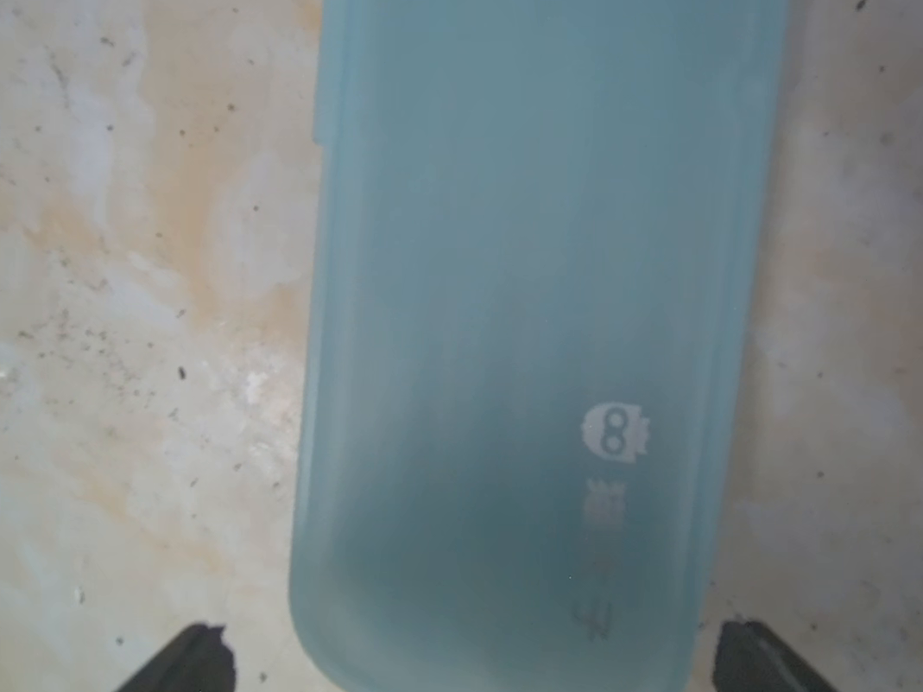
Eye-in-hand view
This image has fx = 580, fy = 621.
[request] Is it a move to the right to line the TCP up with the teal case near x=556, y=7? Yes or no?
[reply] Yes.
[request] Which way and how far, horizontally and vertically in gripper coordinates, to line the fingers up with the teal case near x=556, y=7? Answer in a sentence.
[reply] The alignment correction needed for the teal case near x=556, y=7 in the gripper's frame is 1 cm to the right and 8 cm up.
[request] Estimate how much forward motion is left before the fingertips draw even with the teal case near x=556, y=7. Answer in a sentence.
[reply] Measured along the approach axis, the fingertips are short of the teal case near x=556, y=7 by 6 cm.
